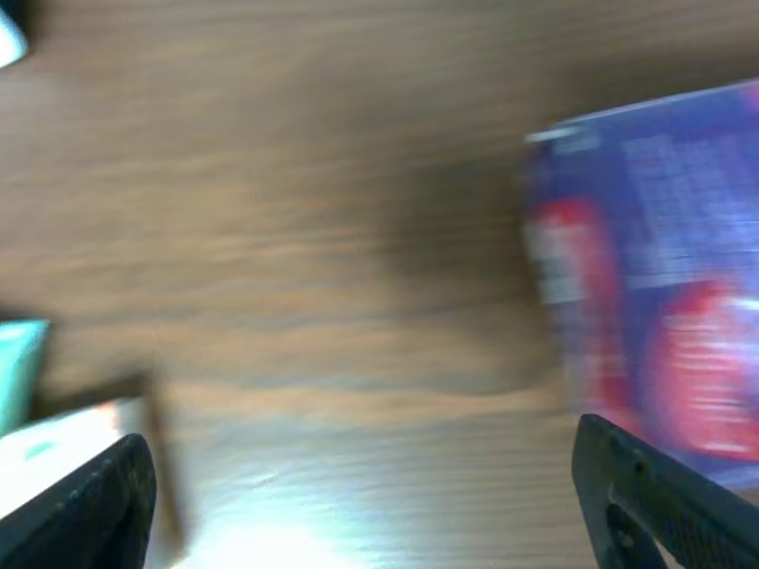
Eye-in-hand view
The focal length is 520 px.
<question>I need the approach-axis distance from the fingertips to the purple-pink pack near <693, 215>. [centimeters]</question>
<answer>~8 centimeters</answer>
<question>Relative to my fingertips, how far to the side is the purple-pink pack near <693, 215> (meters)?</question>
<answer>0.11 meters right</answer>
